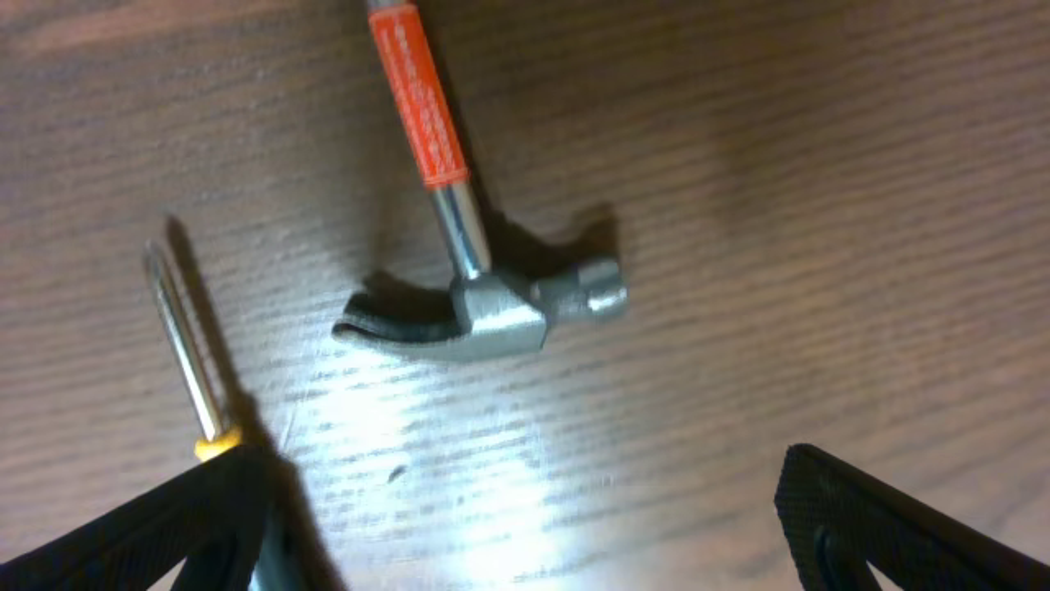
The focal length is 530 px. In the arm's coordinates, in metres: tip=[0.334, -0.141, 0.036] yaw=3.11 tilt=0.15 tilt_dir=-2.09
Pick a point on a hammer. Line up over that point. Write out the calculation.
Hammer: pixel (509, 306)
Going straight down, the gripper lands at: (508, 372)
Offset right in the picture: about 0.000 m
Offset up in the picture: about 0.023 m
Picture right, in the arm's axes = (cos(yaw), sin(yaw)) = (cos(3.11), sin(3.11)) = (-1.000, 0.032)
Picture up, in the arm's axes = (-sin(yaw), cos(yaw)) = (-0.032, -1.000)
Move = offset right * picture right + offset up * picture up = 0.000 * (-1.000, 0.032) + 0.023 * (-0.032, -1.000) = (-0.001, -0.023) m
Goal = tip + move = (0.334, -0.141) + (-0.001, -0.023) = (0.333, -0.164) m
Distance to move = sqrt((-0.001)^2 + (-0.023)^2) = 0.023 m
Lined up already (within 0.02 m)? 0.023 >= 0.02, so no
